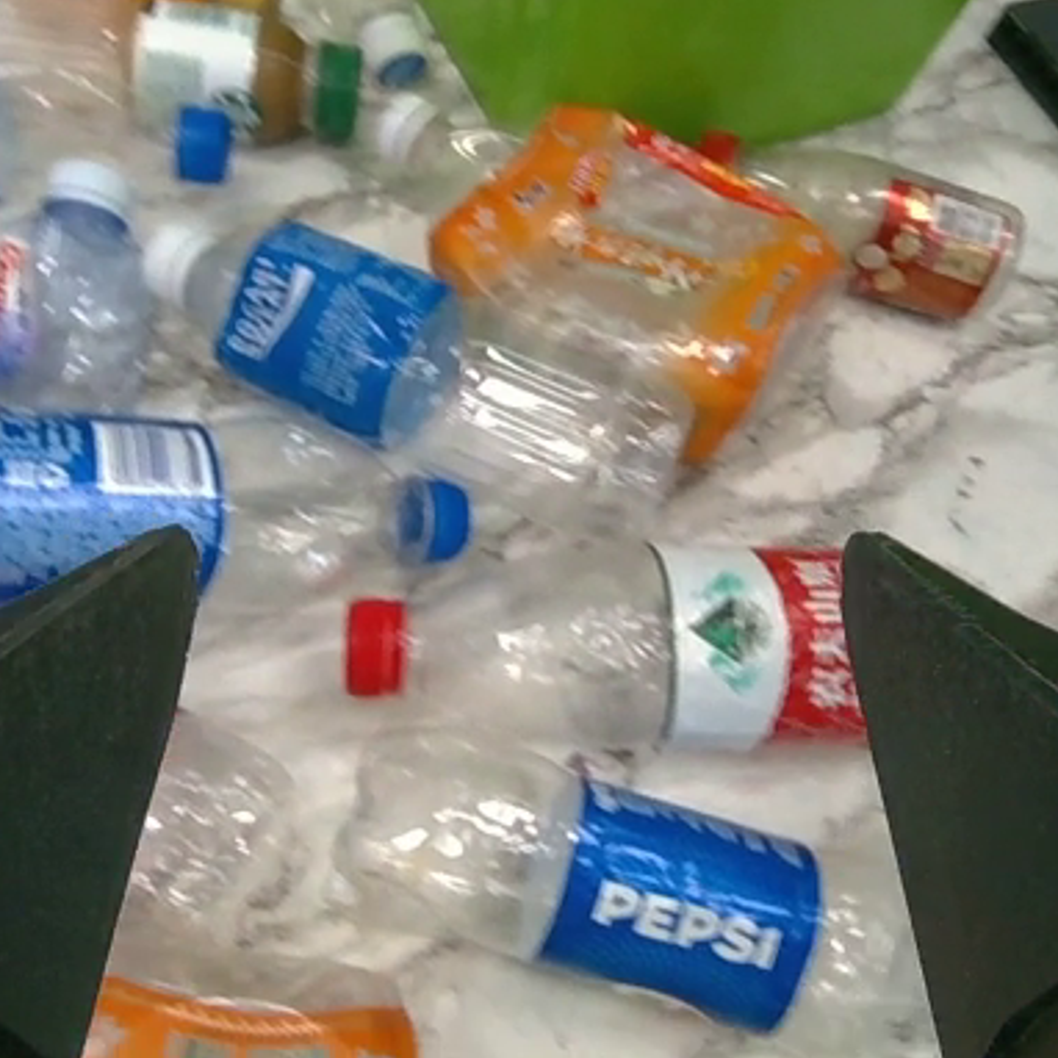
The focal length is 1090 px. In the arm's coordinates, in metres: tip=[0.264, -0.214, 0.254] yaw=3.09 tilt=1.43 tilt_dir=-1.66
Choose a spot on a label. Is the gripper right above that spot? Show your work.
Label: at (696, 907)
Spot straight below the gripper: (402, 830)
Error right in the picture ≈ 0.084 m
Error up in the picture ≈ -0.019 m
Picture right, in the arm's axes = (cos(yaw), sin(yaw)) = (cos(3.09), sin(3.09)) = (-0.999, 0.052)
Picture up, in the arm's axes = (-sin(yaw), cos(yaw)) = (-0.052, -0.999)
Move = error right * picture right + error up * picture up = 0.084 * (-0.999, 0.052) + (-0.019) * (-0.052, -0.999) = (-0.083, 0.023) m
Goal = tip + move = (0.264, -0.214) + (-0.083, 0.023) = (0.181, -0.191) m
Length of the move = sqrt((-0.083)^2 + 0.023^2) = 0.086 m
Lined up (within 0.02 m)? 0.086 >= 0.02, so no
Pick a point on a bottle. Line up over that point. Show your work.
Bottle: at (319, 322)
Spot straight below the gripper: (402, 830)
Error right in the picture ≈ -0.042 m
Error up in the picture ≈ 0.164 m
Picture right, in the arm's axes = (cos(yaw), sin(yaw)) = (cos(3.09), sin(3.09)) = (-0.999, 0.052)
Picture up, in the arm's axes = (-sin(yaw), cos(yaw)) = (-0.052, -0.999)
Move = error right * picture right + error up * picture up = -0.042 * (-0.999, 0.052) + 0.164 * (-0.052, -0.999) = (0.033, -0.166) m
Goal = tip + move = (0.264, -0.214) + (0.033, -0.166) = (0.297, -0.380) m
Length of the move = sqrt(0.033^2 + (-0.166)^2) = 0.169 m
Lined up already (within 0.02 m)? 0.169 >= 0.02, so no
